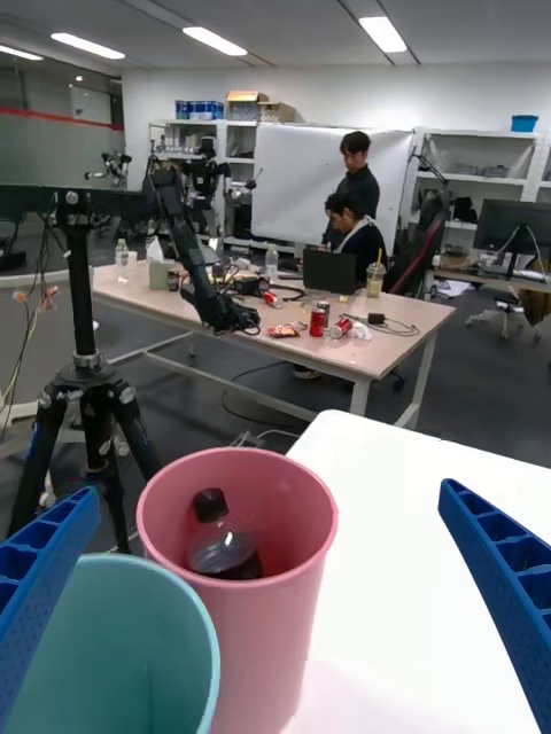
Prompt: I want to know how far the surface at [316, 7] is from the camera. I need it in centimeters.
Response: 441.3 cm

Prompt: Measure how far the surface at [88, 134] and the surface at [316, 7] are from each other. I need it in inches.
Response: 174.6 in

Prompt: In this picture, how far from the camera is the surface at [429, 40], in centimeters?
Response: 494.4 cm

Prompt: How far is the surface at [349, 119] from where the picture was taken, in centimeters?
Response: 635.3 cm

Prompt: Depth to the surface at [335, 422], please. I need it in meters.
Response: 0.942 m

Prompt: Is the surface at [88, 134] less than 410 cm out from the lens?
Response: No

